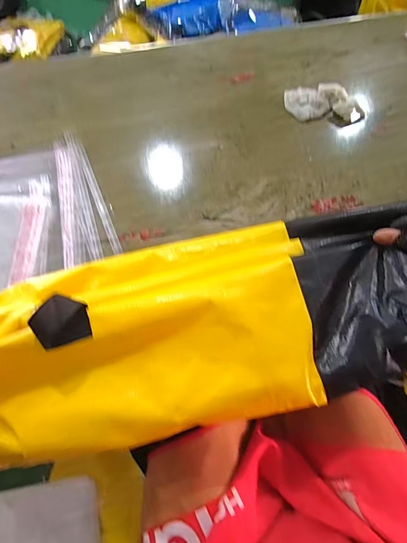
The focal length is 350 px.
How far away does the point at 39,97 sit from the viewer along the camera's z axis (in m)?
0.583

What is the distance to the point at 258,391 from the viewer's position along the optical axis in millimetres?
367

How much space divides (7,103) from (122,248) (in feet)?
1.111

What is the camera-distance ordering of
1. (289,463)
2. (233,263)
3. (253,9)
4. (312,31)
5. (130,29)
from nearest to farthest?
(233,263)
(289,463)
(312,31)
(253,9)
(130,29)

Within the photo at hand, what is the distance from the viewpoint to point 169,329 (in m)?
0.371

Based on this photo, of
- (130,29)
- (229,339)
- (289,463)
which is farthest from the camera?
(130,29)

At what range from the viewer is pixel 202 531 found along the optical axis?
403mm

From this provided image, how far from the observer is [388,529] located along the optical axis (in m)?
0.402

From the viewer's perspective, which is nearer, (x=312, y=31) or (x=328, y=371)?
(x=328, y=371)

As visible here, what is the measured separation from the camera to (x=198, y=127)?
1.858ft

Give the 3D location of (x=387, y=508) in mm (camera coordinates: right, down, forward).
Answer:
(223, 287, 419)

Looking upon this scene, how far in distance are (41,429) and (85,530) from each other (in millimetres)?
576

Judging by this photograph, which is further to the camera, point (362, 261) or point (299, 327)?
point (362, 261)

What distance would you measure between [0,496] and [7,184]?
2.313 ft

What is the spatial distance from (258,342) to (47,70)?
0.579 m

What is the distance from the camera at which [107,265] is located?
1.435 ft

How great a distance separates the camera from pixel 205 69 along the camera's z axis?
1.987 feet

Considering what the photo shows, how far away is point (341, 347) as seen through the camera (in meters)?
0.396

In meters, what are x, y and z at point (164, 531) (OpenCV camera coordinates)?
(-0.047, 0.311, 0.413)

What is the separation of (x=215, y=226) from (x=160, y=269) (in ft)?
0.397

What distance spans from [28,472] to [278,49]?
1033mm

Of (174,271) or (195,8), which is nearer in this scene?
(174,271)

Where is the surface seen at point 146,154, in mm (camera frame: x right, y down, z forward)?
(-89, -185, 545)
